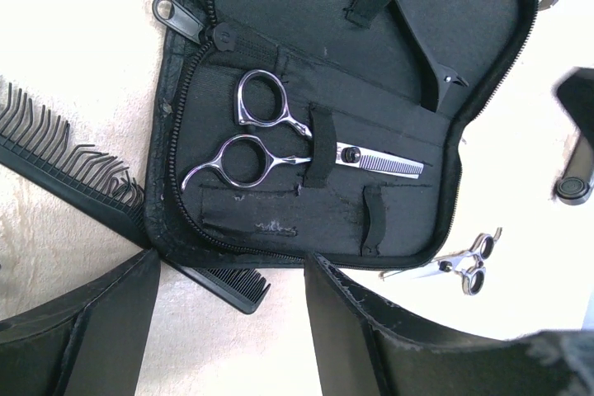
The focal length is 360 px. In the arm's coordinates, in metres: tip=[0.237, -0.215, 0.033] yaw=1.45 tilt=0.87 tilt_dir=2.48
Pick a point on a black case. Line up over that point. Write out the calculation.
Black case: at (369, 218)
Spot straight below the gripper: (213, 250)
Offset right in the image: about 0.102 m
Offset up in the image: about 0.006 m
Image right, in the arm's axes = (cos(yaw), sin(yaw)) = (cos(1.45), sin(1.45)) = (0.121, 0.993)
Image up, in the arm's axes = (-sin(yaw), cos(yaw)) = (-0.993, 0.121)
Move = offset right * image right + offset up * image up = 0.102 * (0.121, 0.993) + 0.006 * (-0.993, 0.121) = (0.006, 0.102) m
New position = tip + move = (0.237, -0.215) + (0.006, 0.102) = (0.243, -0.113) m
Distance to move = sqrt(0.006^2 + 0.102^2) = 0.102 m
Lined up before the move (within 0.02 m)? 0.102 >= 0.02, so no
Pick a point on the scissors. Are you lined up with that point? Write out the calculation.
Scissors: at (369, 160)
Spot straight below the gripper: (213, 250)
Offset right in the image: about 0.097 m
Offset up in the image: about 0.041 m
Image right, in the arm's axes = (cos(yaw), sin(yaw)) = (cos(1.45), sin(1.45)) = (0.121, 0.993)
Image up, in the arm's axes = (-sin(yaw), cos(yaw)) = (-0.993, 0.121)
Move = offset right * image right + offset up * image up = 0.097 * (0.121, 0.993) + 0.041 * (-0.993, 0.121) = (-0.029, 0.101) m
New position = tip + move = (0.237, -0.215) + (-0.029, 0.101) = (0.208, -0.114) m
Distance to move = sqrt((-0.029)^2 + 0.101^2) = 0.105 m
Lined up (within 0.02 m)? 0.105 >= 0.02, so no
